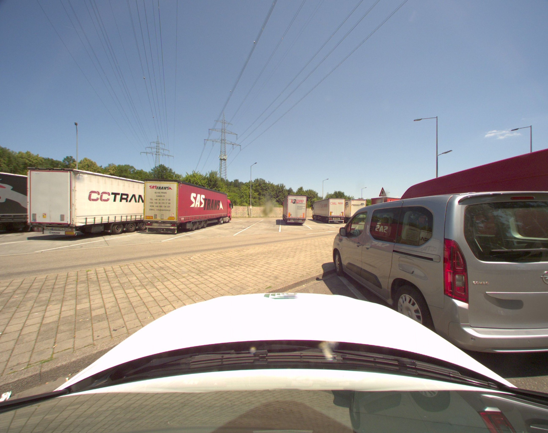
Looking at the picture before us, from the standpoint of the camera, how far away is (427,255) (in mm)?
2218

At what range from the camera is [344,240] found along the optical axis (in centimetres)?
473

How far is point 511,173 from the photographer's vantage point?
11.7 ft

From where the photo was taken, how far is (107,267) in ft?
17.4

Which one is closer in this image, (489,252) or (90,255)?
(489,252)

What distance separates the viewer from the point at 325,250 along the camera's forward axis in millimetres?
8170

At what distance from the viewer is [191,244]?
35.1 feet

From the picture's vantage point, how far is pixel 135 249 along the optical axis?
9327mm

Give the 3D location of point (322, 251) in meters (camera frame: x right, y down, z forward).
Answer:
(1.75, 1.39, 8.06)

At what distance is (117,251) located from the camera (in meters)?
8.88

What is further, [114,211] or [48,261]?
[114,211]

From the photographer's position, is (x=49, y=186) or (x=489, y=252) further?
(x=49, y=186)

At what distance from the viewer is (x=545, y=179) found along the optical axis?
3.07 m

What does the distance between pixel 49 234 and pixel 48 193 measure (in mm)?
2314

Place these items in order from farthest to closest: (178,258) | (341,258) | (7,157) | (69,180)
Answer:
(7,157), (69,180), (178,258), (341,258)

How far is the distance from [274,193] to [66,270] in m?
53.9

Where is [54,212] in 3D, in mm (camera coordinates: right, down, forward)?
(-12527, -134, 11484)

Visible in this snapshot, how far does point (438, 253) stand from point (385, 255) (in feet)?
2.91

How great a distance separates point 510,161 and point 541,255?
265 centimetres

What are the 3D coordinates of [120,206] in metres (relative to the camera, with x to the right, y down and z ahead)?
(-11.32, -0.63, 14.78)

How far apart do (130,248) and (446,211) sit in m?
11.4

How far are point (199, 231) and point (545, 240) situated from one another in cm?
1817

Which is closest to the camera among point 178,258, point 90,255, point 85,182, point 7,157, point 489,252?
point 489,252
